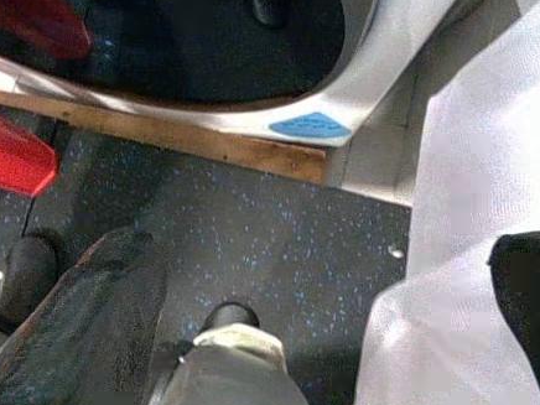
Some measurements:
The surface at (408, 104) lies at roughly 81.6 cm from the camera.
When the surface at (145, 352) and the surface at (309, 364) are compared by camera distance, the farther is the surface at (309, 364).
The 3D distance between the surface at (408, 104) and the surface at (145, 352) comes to 79.5 cm.
